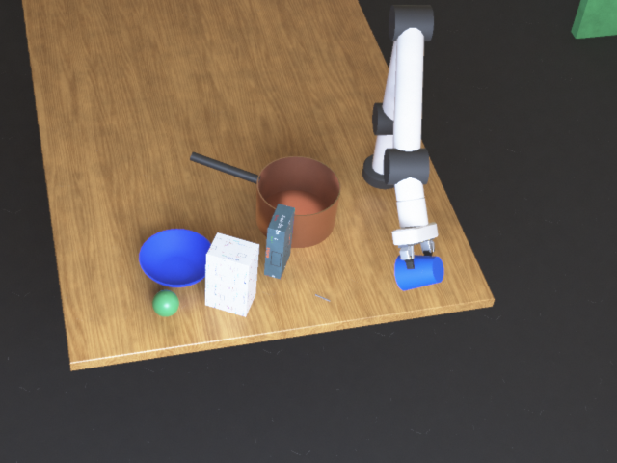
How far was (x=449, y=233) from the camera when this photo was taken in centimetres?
272.3

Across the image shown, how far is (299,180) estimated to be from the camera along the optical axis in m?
2.75

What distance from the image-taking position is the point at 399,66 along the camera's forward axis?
243.2cm

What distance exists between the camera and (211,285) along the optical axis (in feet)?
8.05

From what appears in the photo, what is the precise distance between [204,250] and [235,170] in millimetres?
207

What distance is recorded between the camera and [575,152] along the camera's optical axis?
3.92 m

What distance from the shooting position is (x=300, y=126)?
2.94 metres

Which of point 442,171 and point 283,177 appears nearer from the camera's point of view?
point 283,177

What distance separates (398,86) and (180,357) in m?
1.17

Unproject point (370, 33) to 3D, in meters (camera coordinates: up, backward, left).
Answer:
(0.578, -3.241, -0.181)

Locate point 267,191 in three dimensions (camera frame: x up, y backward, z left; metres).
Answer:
(0.098, -2.735, 0.101)

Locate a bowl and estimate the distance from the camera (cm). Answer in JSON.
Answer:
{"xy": [174, 258], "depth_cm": 259.4}

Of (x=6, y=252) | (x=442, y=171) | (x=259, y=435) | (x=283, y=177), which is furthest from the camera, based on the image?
(x=442, y=171)

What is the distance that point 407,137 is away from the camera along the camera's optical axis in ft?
7.81

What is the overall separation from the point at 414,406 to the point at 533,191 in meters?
1.01

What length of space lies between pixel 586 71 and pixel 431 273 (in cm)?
215.7

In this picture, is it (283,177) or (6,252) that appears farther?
(6,252)

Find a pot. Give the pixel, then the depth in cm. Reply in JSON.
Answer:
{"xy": [293, 190], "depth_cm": 277.5}

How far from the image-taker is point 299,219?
2574 mm
